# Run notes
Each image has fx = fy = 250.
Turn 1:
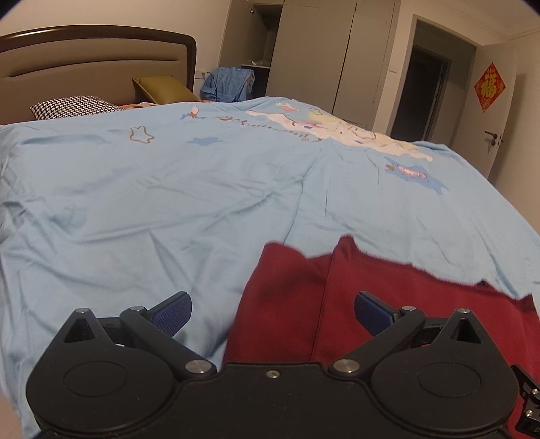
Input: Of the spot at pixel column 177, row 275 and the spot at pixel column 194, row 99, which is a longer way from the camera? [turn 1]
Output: spot at pixel column 194, row 99
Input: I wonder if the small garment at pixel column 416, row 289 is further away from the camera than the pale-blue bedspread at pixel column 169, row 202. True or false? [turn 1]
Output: false
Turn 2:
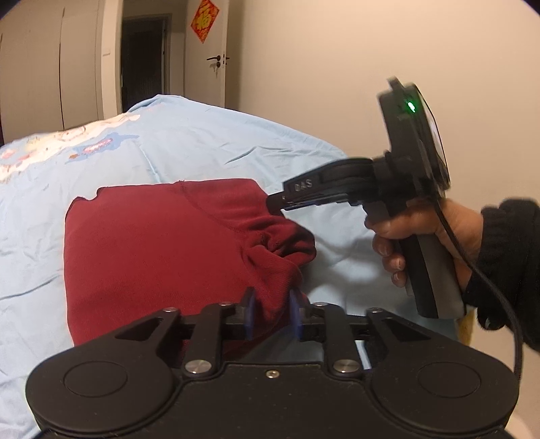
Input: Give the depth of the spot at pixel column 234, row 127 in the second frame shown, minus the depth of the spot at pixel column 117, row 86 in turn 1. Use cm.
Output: -42.0
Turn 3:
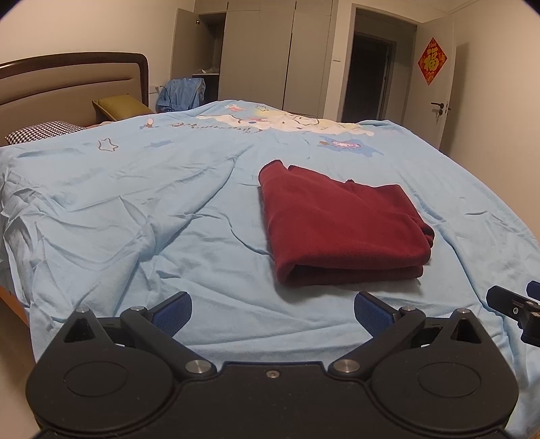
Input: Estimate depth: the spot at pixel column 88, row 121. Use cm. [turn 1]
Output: 44.6
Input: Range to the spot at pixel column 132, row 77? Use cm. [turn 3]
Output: 157.3
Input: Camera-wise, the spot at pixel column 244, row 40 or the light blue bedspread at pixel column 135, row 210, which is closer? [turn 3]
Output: light blue bedspread at pixel column 135, row 210
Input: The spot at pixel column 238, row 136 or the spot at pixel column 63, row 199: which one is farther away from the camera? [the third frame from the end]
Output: spot at pixel column 238, row 136
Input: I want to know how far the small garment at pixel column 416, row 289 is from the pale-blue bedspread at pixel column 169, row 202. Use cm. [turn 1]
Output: 34.5
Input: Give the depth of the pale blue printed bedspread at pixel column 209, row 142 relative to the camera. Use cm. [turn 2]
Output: 61.4
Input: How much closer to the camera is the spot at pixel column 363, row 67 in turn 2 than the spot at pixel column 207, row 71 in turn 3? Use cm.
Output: 156.2
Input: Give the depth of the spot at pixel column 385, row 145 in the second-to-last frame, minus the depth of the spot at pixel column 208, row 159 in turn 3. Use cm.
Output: 78.3
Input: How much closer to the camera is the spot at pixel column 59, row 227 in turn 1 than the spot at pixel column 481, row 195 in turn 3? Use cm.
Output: 42.3
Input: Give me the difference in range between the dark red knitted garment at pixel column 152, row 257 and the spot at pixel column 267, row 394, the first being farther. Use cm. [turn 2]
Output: 15.0
